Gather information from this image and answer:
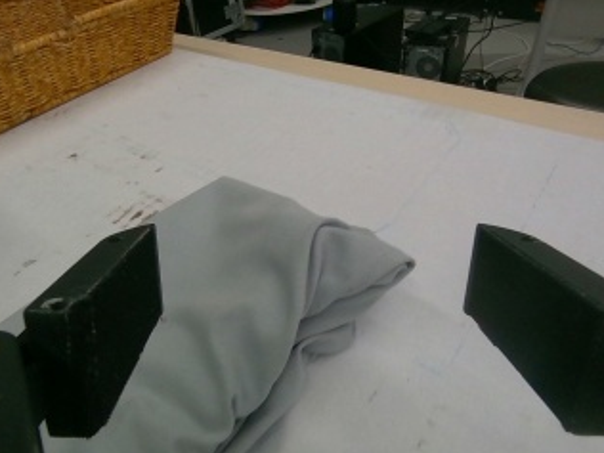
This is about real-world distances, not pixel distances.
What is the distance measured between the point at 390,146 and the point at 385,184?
0.179 ft

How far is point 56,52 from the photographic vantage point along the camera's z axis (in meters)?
0.439

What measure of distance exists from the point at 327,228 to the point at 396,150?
0.172 m

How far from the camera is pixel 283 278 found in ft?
0.655

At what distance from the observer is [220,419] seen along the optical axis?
6.93 inches

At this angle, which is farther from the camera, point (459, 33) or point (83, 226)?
point (459, 33)

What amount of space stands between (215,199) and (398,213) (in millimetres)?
126

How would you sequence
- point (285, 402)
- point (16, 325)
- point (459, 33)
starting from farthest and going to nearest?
1. point (459, 33)
2. point (16, 325)
3. point (285, 402)

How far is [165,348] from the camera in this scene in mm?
194

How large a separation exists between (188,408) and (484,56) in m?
2.218

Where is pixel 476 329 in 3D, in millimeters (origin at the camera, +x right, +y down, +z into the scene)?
(89, 53, 219)

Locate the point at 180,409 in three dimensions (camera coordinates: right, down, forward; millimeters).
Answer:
(-53, 81, 179)

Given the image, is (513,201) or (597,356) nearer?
(597,356)

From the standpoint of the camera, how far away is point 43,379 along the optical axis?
64 mm

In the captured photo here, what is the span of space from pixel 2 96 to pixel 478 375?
50.2cm

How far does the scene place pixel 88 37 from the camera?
0.461 m

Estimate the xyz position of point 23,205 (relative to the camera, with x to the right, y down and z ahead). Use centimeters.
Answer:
(-23.4, -1.8, 33.4)

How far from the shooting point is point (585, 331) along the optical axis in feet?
0.230

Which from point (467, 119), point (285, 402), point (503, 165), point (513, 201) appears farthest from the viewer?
point (467, 119)

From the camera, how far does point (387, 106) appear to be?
1.328 ft

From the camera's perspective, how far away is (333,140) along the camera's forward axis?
0.366 m

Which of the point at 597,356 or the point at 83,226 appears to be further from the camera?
the point at 83,226

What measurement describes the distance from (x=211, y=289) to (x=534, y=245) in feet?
0.545
